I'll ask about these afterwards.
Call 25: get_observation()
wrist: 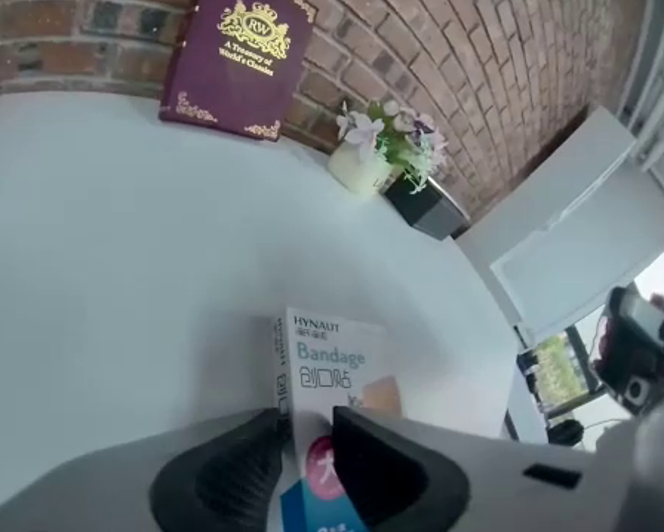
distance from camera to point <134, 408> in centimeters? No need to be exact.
6 centimetres.
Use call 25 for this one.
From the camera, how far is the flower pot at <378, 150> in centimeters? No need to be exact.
36 centimetres.
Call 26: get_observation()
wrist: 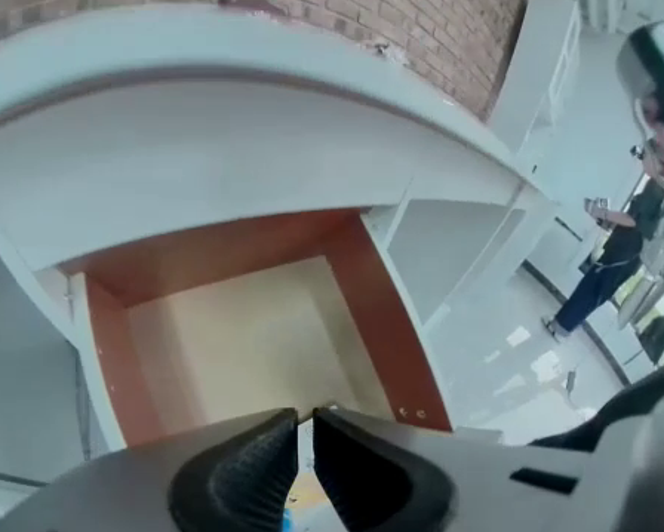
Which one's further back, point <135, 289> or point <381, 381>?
Point <381, 381>.
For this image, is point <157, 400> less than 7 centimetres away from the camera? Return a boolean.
False
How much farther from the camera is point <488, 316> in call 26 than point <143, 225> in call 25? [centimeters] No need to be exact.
101 centimetres.
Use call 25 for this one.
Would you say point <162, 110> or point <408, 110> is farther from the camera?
Point <408, 110>.
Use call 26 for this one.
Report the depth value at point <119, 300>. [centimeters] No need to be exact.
17 centimetres.
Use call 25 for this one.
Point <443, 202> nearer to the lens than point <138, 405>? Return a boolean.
False
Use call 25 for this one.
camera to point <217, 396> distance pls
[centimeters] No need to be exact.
9 centimetres.
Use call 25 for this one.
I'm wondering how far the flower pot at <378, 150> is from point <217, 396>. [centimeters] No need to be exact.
40 centimetres.
